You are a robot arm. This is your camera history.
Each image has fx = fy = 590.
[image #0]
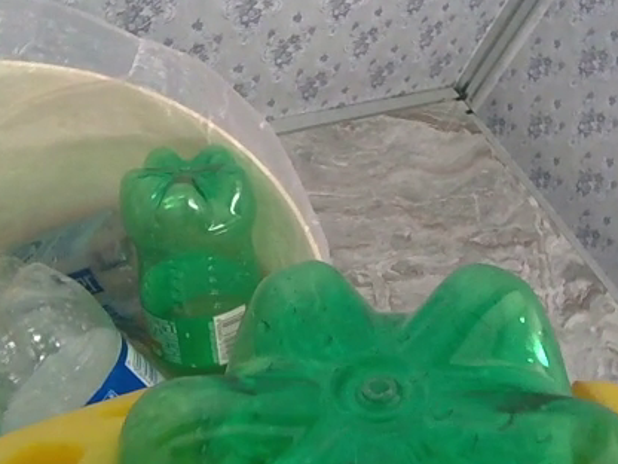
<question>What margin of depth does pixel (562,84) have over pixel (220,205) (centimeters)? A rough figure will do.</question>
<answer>53</answer>
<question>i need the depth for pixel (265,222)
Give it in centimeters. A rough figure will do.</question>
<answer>30</answer>
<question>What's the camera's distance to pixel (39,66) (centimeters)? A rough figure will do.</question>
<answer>29</answer>
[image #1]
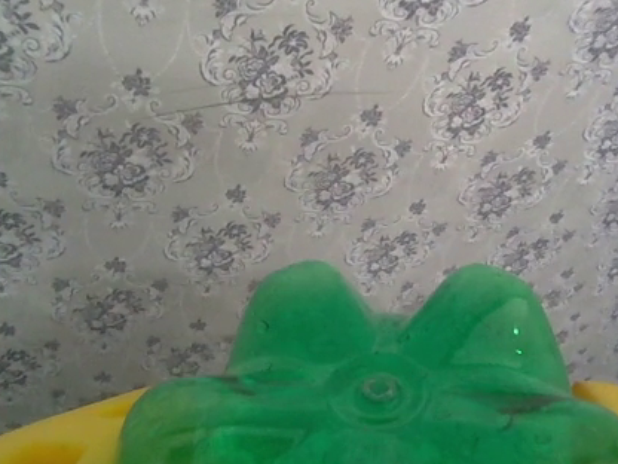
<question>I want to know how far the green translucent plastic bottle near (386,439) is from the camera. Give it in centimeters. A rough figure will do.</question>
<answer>6</answer>
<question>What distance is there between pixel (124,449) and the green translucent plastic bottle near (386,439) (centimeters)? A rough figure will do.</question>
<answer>3</answer>
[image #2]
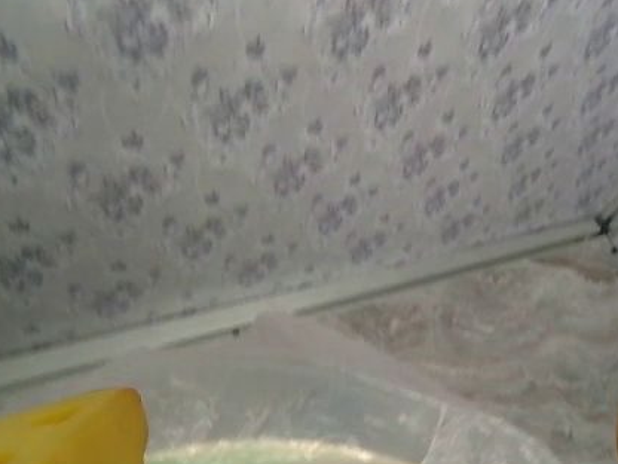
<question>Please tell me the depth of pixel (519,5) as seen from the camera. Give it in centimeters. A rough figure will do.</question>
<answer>36</answer>
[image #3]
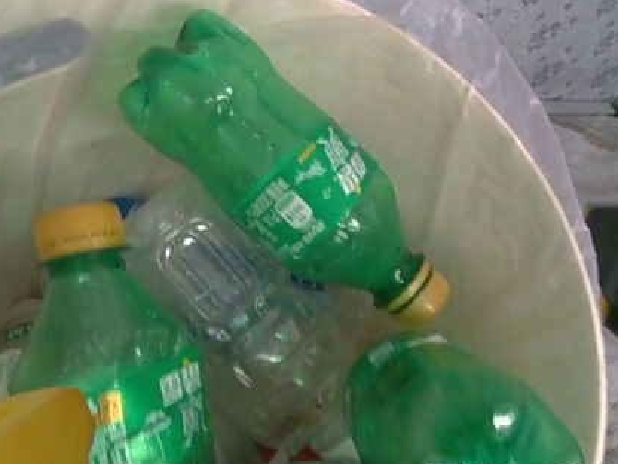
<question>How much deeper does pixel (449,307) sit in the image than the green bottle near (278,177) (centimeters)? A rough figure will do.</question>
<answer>7</answer>
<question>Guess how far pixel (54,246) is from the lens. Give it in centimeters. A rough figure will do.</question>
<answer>21</answer>
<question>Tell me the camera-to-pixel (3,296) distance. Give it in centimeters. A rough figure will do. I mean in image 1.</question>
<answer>36</answer>
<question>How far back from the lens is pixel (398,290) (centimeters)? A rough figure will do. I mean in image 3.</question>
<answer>25</answer>
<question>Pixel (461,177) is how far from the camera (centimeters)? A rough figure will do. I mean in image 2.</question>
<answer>53</answer>
